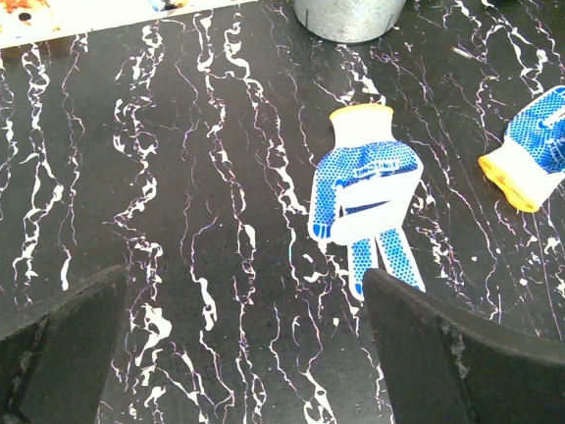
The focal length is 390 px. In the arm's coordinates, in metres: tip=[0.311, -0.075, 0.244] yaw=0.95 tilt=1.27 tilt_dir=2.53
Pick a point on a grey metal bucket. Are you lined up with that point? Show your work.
Grey metal bucket: pixel (344, 16)
Spot straight below the gripper: (252, 344)
Offset right in the image ~ 0.109 m
Offset up in the image ~ 0.372 m
Image right, in the arm's axes = (cos(yaw), sin(yaw)) = (cos(0.95), sin(0.95)) = (0.582, 0.813)
Image up, in the arm's axes = (-sin(yaw), cos(yaw)) = (-0.813, 0.582)
Move = offset right * image right + offset up * image up = 0.109 * (0.582, 0.813) + 0.372 * (-0.813, 0.582) = (-0.239, 0.305) m
Goal = tip + move = (0.311, -0.075) + (-0.239, 0.305) = (0.072, 0.230) m
Length of the move = sqrt((-0.239)**2 + 0.305**2) = 0.387 m
Lined up (within 0.02 m)? 0.387 >= 0.02, so no
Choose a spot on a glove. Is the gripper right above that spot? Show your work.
Glove: pixel (366, 181)
Spot straight below the gripper: (252, 344)
Offset right in the image ~ 0.118 m
Offset up in the image ~ 0.162 m
Image right, in the arm's axes = (cos(yaw), sin(yaw)) = (cos(0.95), sin(0.95)) = (0.582, 0.813)
Image up, in the arm's axes = (-sin(yaw), cos(yaw)) = (-0.813, 0.582)
Move = offset right * image right + offset up * image up = 0.118 * (0.582, 0.813) + 0.162 * (-0.813, 0.582) = (-0.063, 0.190) m
Goal = tip + move = (0.311, -0.075) + (-0.063, 0.190) = (0.248, 0.115) m
Length of the move = sqrt((-0.063)**2 + 0.190**2) = 0.200 m
Lined up (within 0.02 m)? 0.200 >= 0.02, so no
